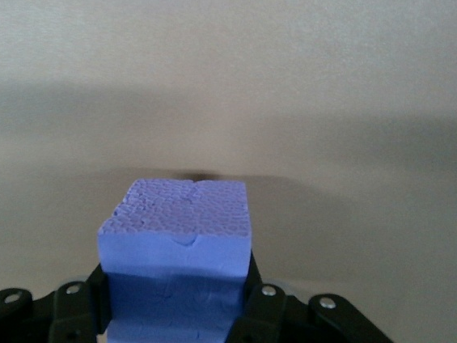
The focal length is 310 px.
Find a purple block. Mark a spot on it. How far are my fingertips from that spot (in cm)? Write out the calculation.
Where the fingertips would meet: at (181, 270), depth ≈ 16.4 cm
Purple block: at (174, 243), depth ≈ 11.9 cm
Ahead = object depth - fingertip depth = 11.9 - 16.4 = -4.5 cm
Right of the fingertips ≈ 0.0 cm
Down from the fingertips ≈ -2.8 cm
Distance = sqrt(ahead^2 + right^2 + down^2) = sqrt((-4.5)^2 + 0.0^2 + (-2.8)^2) = 5.3 cm
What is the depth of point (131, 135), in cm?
20.2
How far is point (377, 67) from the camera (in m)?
0.183
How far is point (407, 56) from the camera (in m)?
0.180
